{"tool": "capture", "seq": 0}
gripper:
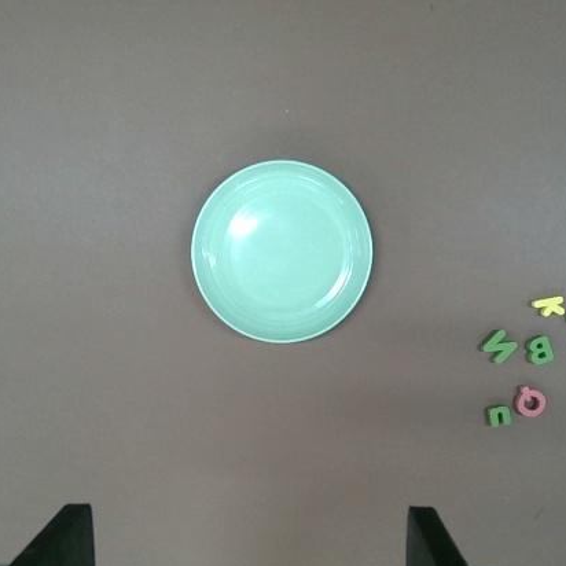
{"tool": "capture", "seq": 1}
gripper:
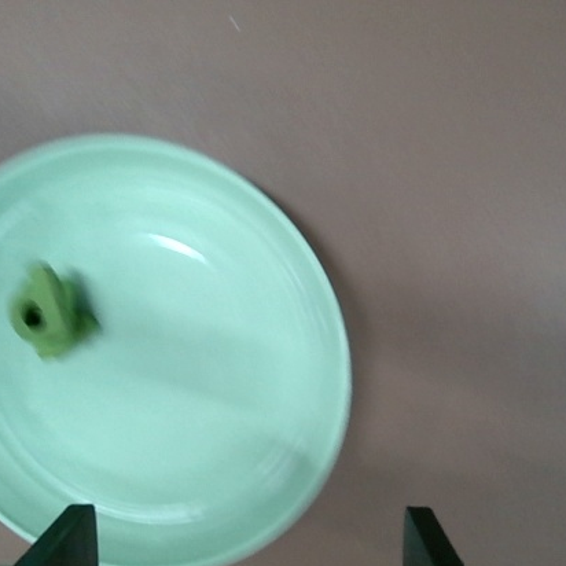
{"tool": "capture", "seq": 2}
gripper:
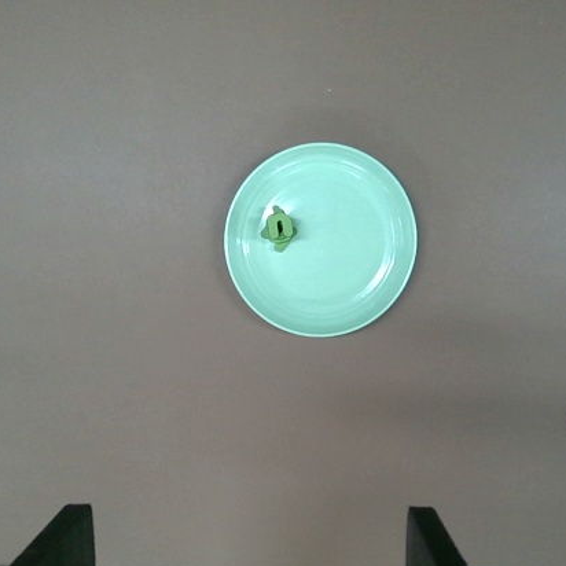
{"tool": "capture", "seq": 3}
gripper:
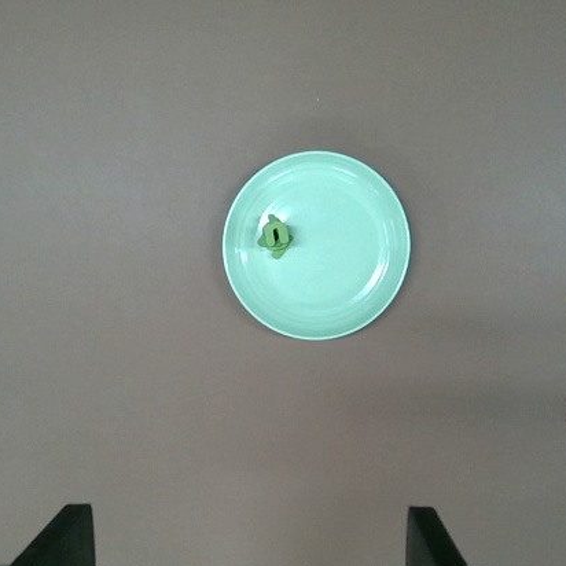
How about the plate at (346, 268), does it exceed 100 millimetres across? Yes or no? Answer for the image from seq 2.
Yes
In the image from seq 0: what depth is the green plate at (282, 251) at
609 millimetres
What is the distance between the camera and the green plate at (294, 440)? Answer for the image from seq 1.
249 millimetres
